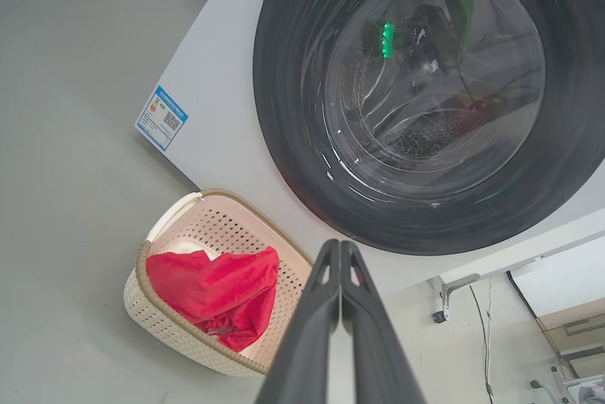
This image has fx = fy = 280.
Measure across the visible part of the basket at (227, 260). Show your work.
True size ≈ 22.7 cm
Opposite edges: (181, 353), (254, 208)
Size in the image = √((254 − 181)² + (353 − 208)²) = 162 px
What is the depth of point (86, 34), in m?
0.540
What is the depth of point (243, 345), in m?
0.406
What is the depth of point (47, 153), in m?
0.400
